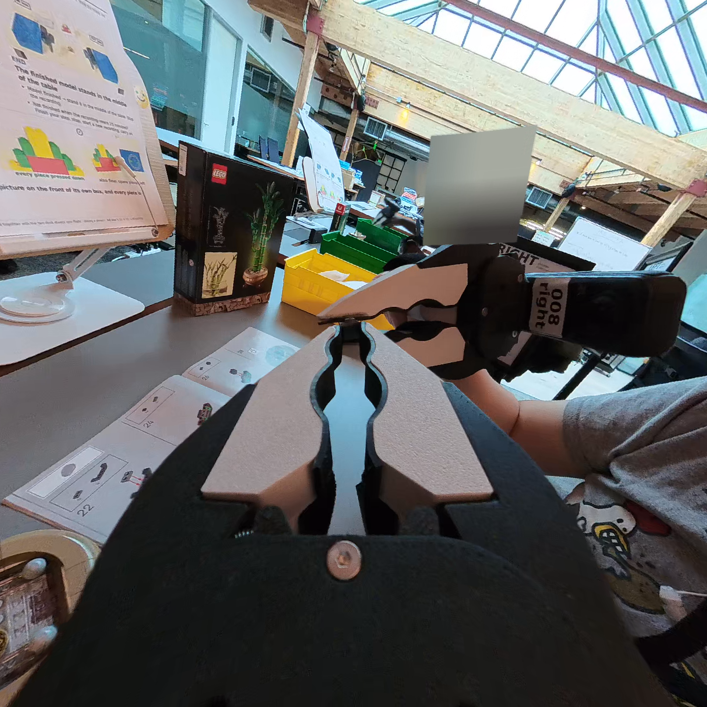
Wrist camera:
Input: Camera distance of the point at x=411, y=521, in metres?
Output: The depth is 0.058 m.
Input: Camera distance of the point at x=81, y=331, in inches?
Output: Roughly 16.0 in.
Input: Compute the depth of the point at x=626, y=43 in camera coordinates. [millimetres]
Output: 4701 mm from the camera.
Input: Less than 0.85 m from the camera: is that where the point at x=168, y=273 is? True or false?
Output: true
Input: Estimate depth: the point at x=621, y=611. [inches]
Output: Around 9.7 in.
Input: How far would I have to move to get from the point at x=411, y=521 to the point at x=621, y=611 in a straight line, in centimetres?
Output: About 33.4 cm, straight-line.
